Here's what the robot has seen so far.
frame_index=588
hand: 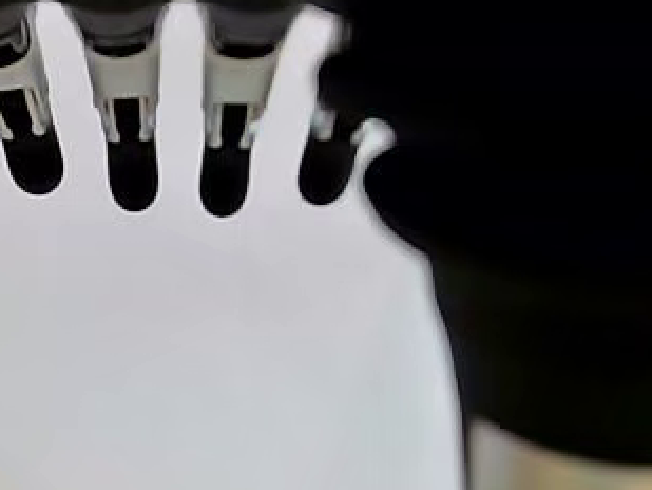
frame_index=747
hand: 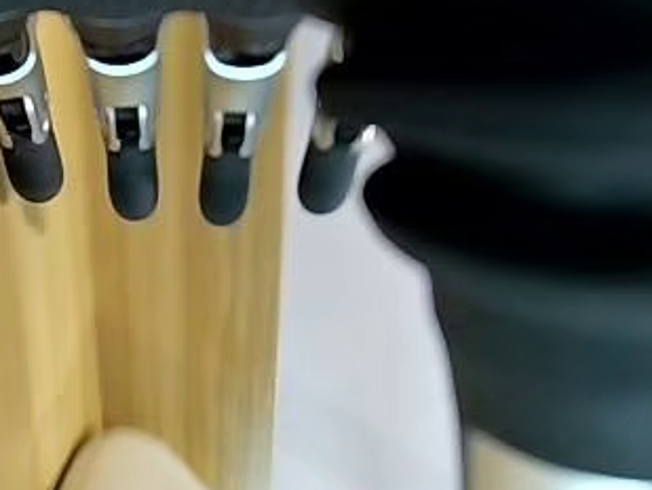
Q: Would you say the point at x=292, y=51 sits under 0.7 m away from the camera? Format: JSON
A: {"answer": true}
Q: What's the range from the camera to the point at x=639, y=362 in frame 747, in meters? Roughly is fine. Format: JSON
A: {"answer_m": 0.05}
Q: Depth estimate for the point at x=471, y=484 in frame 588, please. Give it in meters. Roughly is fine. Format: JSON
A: {"answer_m": 0.08}
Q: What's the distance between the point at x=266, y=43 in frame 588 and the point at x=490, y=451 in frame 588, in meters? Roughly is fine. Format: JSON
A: {"answer_m": 0.07}
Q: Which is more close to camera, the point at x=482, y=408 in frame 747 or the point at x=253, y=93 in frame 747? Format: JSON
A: {"answer": "point at x=482, y=408 in frame 747"}
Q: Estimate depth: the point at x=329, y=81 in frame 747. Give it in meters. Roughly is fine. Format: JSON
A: {"answer_m": 0.06}
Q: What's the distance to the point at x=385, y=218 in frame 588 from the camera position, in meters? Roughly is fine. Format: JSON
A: {"answer_m": 0.07}
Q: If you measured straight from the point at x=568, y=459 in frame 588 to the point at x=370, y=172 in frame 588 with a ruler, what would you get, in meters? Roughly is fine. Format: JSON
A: {"answer_m": 0.04}
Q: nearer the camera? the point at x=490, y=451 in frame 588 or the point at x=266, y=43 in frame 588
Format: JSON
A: {"answer": "point at x=490, y=451 in frame 588"}
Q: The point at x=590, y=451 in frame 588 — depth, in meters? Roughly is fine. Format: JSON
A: {"answer_m": 0.07}
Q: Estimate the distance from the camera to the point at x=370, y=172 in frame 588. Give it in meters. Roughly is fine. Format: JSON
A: {"answer_m": 0.07}
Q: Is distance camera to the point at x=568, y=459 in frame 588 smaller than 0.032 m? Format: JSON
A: {"answer": false}
